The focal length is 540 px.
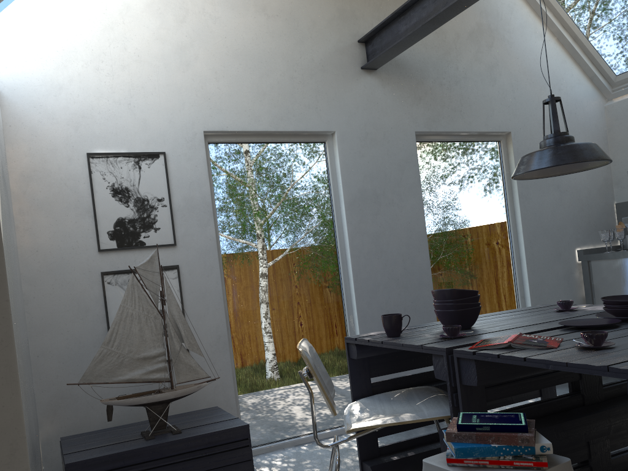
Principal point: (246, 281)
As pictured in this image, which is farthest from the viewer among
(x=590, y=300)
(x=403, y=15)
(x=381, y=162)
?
(x=590, y=300)

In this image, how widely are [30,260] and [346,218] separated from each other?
82.8 inches

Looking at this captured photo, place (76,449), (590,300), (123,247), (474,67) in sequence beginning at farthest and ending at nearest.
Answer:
(590,300) → (474,67) → (123,247) → (76,449)

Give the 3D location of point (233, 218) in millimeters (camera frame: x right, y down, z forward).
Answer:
(-87, -418, 3579)

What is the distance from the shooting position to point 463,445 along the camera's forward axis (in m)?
1.68

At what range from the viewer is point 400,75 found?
4016 mm

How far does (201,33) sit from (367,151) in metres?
1.39

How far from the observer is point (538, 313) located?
3026 millimetres

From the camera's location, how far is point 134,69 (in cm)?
328

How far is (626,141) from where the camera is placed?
15.4 ft

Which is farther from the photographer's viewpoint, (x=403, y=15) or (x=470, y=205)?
(x=470, y=205)

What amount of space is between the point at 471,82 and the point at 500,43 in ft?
1.61

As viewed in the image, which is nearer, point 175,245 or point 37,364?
point 37,364

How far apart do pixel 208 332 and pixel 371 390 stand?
1065mm

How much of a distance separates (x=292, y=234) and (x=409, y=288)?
3.25ft

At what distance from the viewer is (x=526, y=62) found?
451 centimetres

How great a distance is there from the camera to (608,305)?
2418mm

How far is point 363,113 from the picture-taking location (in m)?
3.88

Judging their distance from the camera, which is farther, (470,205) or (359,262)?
(470,205)

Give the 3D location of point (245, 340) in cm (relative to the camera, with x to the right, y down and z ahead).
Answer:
(-2, 40, 357)

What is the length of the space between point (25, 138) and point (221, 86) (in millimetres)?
1263

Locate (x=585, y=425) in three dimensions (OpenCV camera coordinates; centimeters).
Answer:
(140, 60, 224)

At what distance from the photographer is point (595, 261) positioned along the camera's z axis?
4.52 meters
